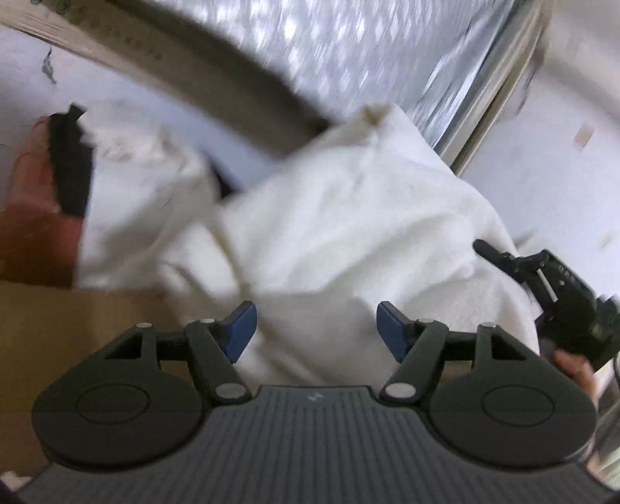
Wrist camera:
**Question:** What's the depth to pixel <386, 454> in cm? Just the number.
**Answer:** 4.4

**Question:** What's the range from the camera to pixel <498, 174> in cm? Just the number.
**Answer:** 111.2

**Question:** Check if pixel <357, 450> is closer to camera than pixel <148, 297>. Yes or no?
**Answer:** yes

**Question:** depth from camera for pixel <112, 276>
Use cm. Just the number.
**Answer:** 28.0

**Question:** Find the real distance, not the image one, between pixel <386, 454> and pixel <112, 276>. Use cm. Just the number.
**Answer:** 34.9

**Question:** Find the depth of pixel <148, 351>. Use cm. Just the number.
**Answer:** 7.3

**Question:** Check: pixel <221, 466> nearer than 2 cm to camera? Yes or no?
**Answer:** no

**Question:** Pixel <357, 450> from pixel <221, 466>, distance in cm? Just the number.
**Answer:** 2.7

